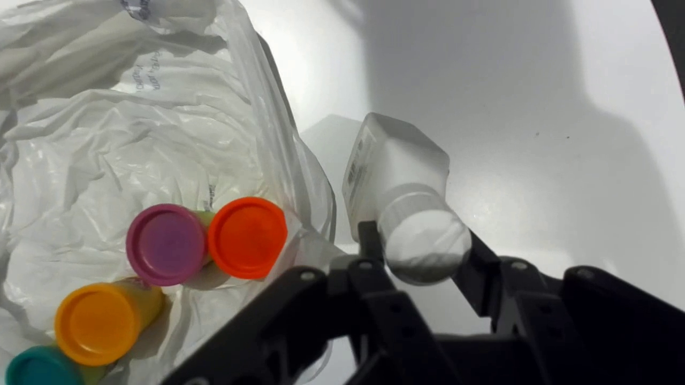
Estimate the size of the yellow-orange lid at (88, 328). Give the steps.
Physical size ≈ 5.2 cm
Edges: (58, 344), (134, 306)
Size in pixels = √((134 - 58)² + (344 - 306)²) = 85 px
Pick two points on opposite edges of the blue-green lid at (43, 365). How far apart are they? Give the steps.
Physical size ≈ 4.0 cm
Edges: (8, 365), (76, 365)
Size in pixels = 76 - 8 = 68 px
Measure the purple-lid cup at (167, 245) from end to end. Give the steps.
Physical size ≈ 5.0 cm
Edges: (165, 285), (171, 204)
Size in pixels = √((171 - 165)² + (285 - 204)²) = 81 px
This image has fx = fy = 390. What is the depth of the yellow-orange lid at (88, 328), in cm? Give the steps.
Depth = focal length · physical size / size in pixels = 390 · 5.2 / 85 = 23.9 cm
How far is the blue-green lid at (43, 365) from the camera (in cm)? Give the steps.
Depth = focal length · physical size / size in pixels = 390 · 4.0 / 68 = 22.9 cm
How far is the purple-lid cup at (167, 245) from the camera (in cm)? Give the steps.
Depth = focal length · physical size / size in pixels = 390 · 5.0 / 81 = 24.1 cm
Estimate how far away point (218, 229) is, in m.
0.241
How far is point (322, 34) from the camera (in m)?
0.287
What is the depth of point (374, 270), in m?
0.124
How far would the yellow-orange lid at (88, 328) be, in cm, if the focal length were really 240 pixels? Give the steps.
Depth = focal length · physical size / size in pixels = 240 · 5.2 / 85 = 14.7 cm
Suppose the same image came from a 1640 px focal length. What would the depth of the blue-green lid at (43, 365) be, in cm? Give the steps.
Depth = focal length · physical size / size in pixels = 1640 · 4.0 / 68 = 96.5 cm
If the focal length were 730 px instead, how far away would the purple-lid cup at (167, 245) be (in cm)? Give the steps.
Depth = focal length · physical size / size in pixels = 730 · 5.0 / 81 = 45.1 cm
